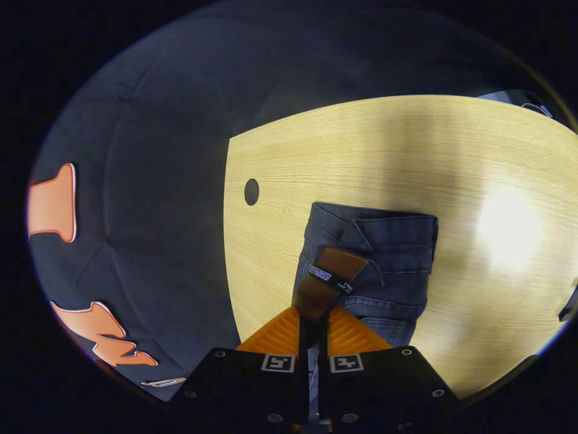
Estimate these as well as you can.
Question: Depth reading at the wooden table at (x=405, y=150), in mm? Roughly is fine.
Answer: Approx. 164 mm.

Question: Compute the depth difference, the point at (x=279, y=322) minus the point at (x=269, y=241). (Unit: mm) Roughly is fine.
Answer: Approx. -248 mm.

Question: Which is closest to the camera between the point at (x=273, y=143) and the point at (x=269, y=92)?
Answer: The point at (x=273, y=143).

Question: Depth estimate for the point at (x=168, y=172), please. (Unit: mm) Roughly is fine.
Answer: Approx. 356 mm.

